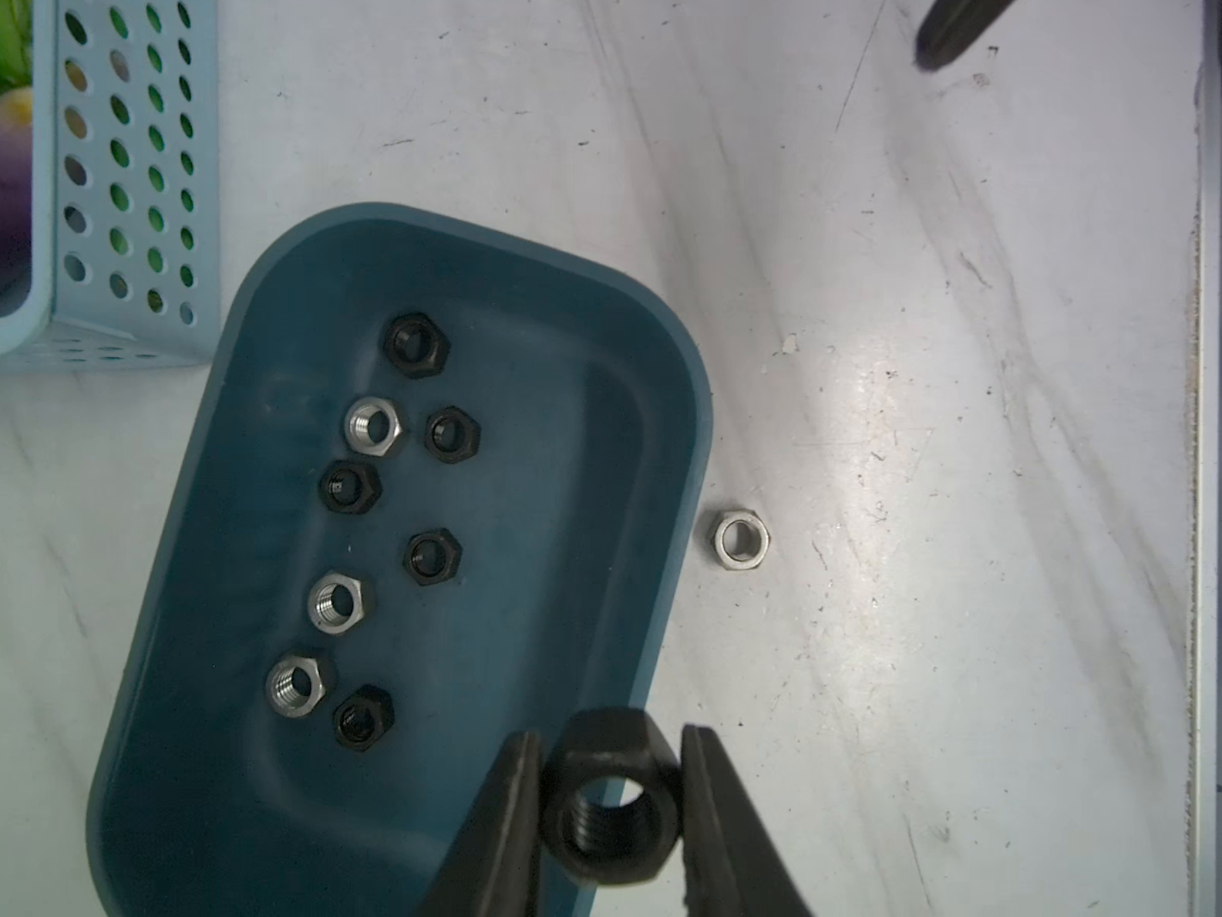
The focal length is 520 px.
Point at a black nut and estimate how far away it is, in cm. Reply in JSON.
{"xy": [611, 821], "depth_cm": 9.1}
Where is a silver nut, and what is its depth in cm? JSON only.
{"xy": [738, 540], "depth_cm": 23.0}
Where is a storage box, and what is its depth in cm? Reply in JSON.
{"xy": [691, 409], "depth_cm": 17.5}
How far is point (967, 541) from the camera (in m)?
0.232
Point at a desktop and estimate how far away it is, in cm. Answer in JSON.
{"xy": [917, 393], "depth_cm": 23.3}
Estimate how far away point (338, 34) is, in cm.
23.1
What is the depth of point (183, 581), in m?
0.171
